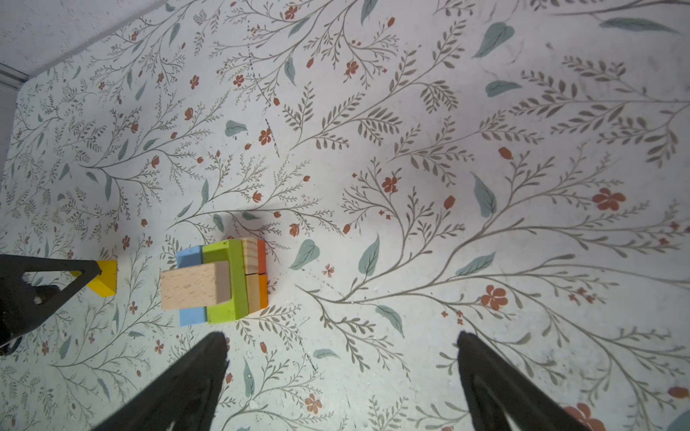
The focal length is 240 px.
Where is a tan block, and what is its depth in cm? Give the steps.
Location: (192, 286)
Edges: (193, 266), (197, 306)
Size in the image = sqrt((197 - 193)**2 + (306 - 266)**2) = 40 px
Real size ~ 2.9 cm
Distance = focal length * real size / size in the image = 240 * 2.9 / 40 = 17.4 cm
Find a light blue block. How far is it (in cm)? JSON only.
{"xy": [192, 316], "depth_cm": 20.1}
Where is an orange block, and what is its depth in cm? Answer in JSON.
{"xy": [262, 277], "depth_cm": 22.5}
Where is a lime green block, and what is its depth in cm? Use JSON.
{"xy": [226, 250], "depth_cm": 19.6}
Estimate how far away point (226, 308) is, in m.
0.19
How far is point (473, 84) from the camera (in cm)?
18.9
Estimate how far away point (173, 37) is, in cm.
33.4
